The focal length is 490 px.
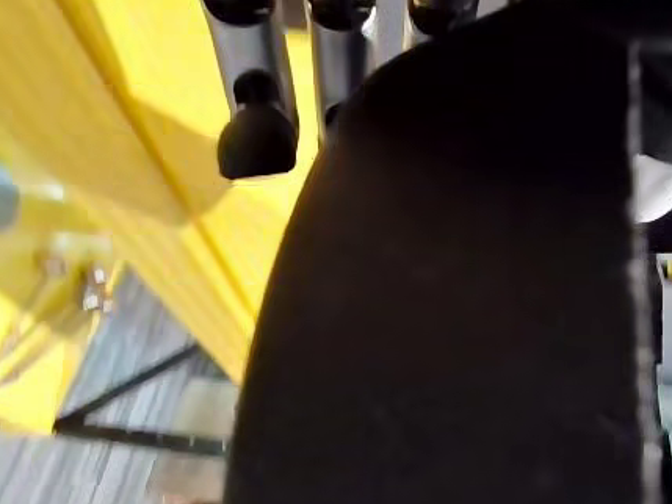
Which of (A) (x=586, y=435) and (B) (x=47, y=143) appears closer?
(A) (x=586, y=435)

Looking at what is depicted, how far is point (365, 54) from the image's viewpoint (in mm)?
105

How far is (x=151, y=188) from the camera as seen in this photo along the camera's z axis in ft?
0.556

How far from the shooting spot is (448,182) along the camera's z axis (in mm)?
59

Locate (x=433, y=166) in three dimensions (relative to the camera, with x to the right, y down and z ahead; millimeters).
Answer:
(12, -10, 61)

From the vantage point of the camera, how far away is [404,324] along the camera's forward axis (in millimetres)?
59

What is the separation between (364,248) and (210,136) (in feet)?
0.407

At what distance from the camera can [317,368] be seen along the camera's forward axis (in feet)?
0.198

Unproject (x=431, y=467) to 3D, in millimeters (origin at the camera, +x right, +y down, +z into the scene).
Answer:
(11, 25, 53)

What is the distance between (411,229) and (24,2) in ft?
0.373

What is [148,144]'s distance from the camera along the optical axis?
156 mm

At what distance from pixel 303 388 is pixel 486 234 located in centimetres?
2.9

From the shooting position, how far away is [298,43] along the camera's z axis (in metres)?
0.192

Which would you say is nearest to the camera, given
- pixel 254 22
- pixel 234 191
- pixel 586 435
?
pixel 586 435

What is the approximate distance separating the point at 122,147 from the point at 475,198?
130mm

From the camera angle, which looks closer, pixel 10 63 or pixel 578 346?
pixel 578 346

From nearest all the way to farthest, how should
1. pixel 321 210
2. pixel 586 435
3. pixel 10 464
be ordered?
pixel 586 435
pixel 321 210
pixel 10 464

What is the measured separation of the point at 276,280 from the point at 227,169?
6.3 centimetres

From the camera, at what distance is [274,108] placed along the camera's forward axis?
0.116m

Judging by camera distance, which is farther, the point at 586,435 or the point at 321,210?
the point at 321,210

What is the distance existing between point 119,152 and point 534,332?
142mm

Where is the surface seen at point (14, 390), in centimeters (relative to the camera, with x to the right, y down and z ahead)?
(-44.6, 19.6, 71.0)

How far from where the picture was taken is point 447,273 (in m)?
0.060
